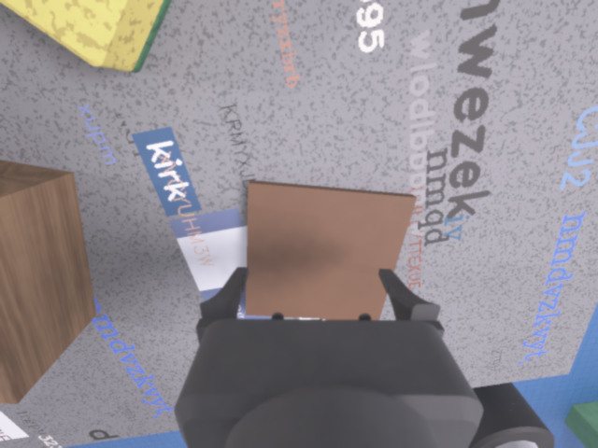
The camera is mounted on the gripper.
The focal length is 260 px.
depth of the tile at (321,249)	174mm.
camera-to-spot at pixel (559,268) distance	196mm.
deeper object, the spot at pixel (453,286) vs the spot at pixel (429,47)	The spot at pixel (453,286).
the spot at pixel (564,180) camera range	166mm.
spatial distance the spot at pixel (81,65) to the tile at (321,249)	161mm.
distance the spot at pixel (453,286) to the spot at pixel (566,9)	167mm.
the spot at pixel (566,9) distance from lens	128mm.
